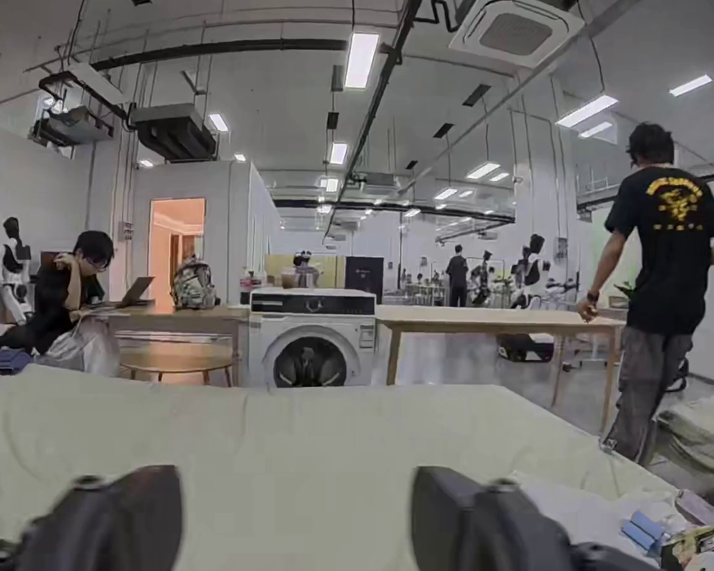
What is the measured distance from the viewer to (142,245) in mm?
6017

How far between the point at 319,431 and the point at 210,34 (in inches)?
261.85

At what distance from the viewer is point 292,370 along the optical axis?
168.5 centimetres

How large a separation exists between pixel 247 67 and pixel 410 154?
4.568 metres

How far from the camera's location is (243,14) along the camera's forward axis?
4.546 m

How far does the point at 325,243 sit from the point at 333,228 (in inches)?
16.56

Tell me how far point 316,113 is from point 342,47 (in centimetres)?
467.1

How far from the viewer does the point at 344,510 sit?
491 millimetres

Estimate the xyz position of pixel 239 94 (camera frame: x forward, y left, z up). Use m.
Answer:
(7.440, 2.582, 4.594)

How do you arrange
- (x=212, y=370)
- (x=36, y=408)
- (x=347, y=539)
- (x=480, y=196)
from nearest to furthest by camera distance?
(x=347, y=539) → (x=36, y=408) → (x=212, y=370) → (x=480, y=196)

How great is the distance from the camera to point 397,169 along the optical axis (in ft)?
29.820

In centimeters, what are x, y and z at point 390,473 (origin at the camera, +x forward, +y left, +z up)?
(61.3, -7.2, -34.9)

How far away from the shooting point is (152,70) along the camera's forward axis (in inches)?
216.43

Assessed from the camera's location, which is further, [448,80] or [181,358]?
[448,80]

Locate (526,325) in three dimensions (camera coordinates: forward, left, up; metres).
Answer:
(1.774, -0.899, -0.195)

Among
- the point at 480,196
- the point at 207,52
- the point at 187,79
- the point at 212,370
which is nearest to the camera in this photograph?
the point at 212,370

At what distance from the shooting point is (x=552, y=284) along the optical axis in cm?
417.7

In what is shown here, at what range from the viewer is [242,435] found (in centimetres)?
72.0

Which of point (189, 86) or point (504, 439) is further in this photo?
point (189, 86)

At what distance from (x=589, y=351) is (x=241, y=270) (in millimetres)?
5867

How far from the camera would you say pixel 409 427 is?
0.833m

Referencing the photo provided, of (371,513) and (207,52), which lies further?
(207,52)

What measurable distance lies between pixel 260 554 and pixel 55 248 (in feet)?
20.948
